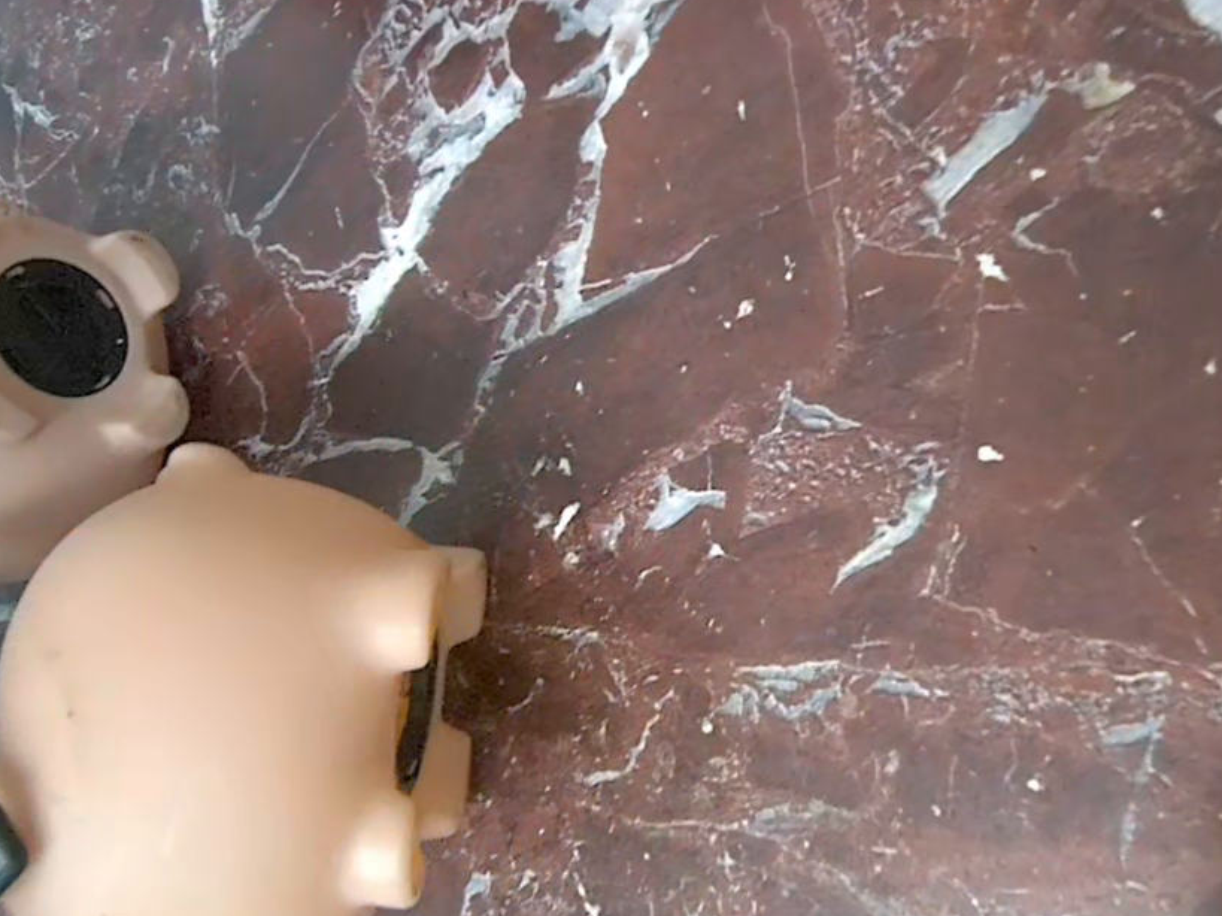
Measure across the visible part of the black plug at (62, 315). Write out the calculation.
Physical size: about 4.1 cm
Opposite edges: (30, 385), (84, 270)
Size in pixels = sqrt((84 - 30)^2 + (385 - 270)^2) = 127 px
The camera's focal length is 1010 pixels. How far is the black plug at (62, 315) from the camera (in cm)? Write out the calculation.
Depth = focal length * physical size / size in pixels = 1010 * 4.1 / 127 = 32.6 cm
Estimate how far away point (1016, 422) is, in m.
0.227
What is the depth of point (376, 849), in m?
0.230
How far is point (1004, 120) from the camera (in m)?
0.235
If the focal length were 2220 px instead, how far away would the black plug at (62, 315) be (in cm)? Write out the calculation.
Depth = focal length * physical size / size in pixels = 2220 * 4.1 / 127 = 71.7 cm
